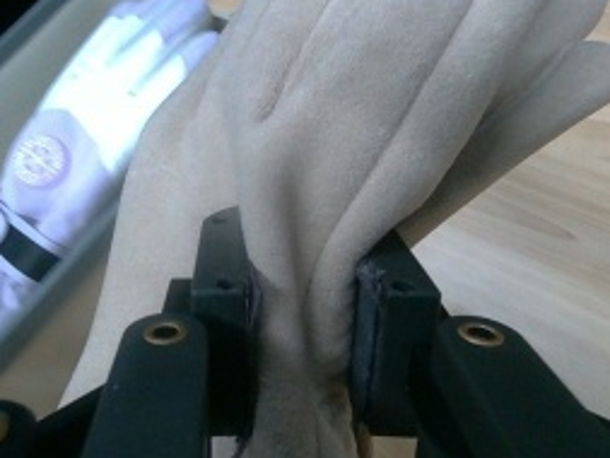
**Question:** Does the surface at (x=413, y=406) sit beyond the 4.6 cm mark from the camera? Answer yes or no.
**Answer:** yes

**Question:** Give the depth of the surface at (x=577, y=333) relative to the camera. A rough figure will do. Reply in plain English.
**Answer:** The surface at (x=577, y=333) sits about 23 cm away.

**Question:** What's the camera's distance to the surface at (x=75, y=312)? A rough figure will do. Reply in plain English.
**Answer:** Roughly 22 cm.

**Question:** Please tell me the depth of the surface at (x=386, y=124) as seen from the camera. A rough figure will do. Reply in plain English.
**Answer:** Looks like 9 cm.

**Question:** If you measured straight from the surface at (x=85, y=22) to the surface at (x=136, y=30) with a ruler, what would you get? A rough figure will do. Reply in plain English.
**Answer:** About 9 cm.

